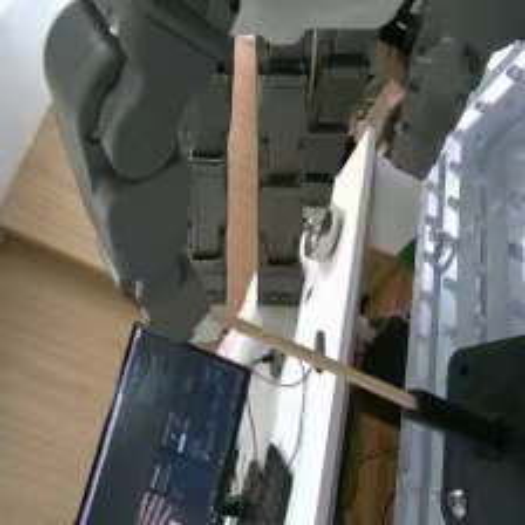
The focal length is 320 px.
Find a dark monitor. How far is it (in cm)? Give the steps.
Position in the image: (167, 451)
Opposite edges: (107, 424), (233, 462)
Span in the image = sqrt((233 - 107)^2 + (462 - 424)^2) = 132 px
Actual span ≈ 31.8 cm
Depth = focal length * actual span / span in the image = 320 * 31.8 / 132 = 77.1 cm
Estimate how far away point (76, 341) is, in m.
2.36
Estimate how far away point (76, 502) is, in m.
2.12
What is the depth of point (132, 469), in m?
0.77
